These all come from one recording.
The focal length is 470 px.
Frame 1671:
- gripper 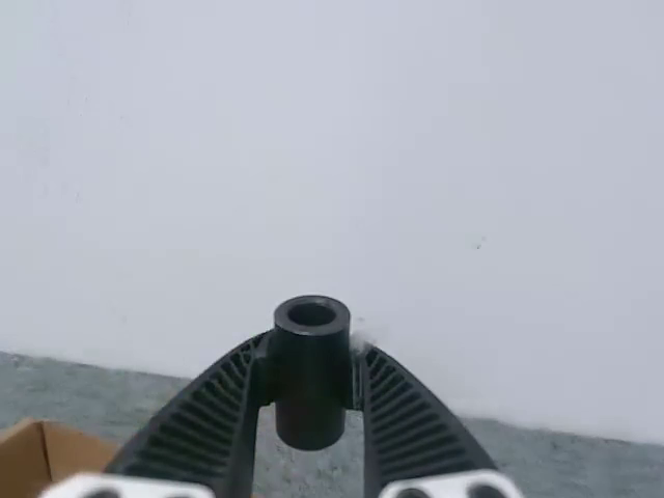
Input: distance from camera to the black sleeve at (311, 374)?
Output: 11.1 cm
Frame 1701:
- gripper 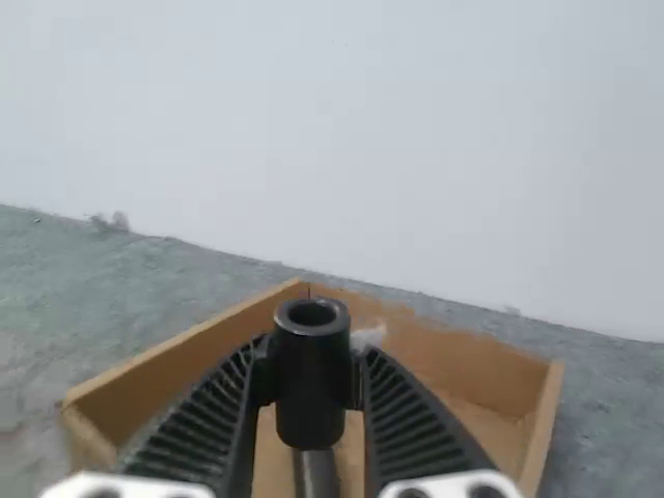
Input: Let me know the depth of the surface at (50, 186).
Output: 48.1 cm
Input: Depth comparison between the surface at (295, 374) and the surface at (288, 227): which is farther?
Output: The surface at (288, 227)
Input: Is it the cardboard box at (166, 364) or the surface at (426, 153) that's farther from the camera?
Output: The surface at (426, 153)
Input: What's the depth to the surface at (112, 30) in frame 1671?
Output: 26.8 cm
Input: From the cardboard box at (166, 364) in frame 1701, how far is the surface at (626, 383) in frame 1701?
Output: 26.4 cm
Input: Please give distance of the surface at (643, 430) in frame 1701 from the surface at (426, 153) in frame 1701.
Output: 21.6 cm
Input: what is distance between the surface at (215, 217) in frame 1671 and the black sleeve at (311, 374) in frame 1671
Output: 21.2 cm
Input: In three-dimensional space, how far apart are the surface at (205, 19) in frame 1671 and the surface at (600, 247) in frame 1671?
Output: 26.9 cm
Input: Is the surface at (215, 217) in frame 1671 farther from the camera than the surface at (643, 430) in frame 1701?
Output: Yes
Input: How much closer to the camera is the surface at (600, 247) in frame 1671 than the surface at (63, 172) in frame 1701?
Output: 17.9 cm
